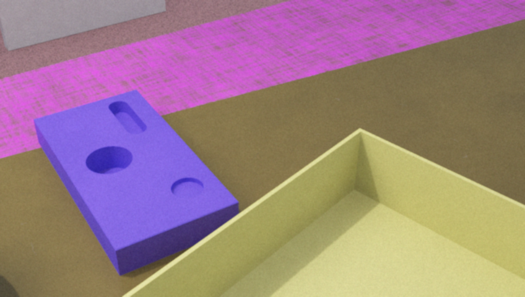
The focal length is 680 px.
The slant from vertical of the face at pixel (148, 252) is 0 deg.
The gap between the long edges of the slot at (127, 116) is 0.014 m.
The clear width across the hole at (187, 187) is 0.020 m.
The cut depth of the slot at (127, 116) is 0.010 m.
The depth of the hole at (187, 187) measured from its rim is 0.004 m.
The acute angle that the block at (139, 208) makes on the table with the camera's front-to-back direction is 32 deg.
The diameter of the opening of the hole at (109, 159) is 0.030 m.
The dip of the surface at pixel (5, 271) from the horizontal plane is 0 deg.
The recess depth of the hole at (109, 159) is 0.018 m.
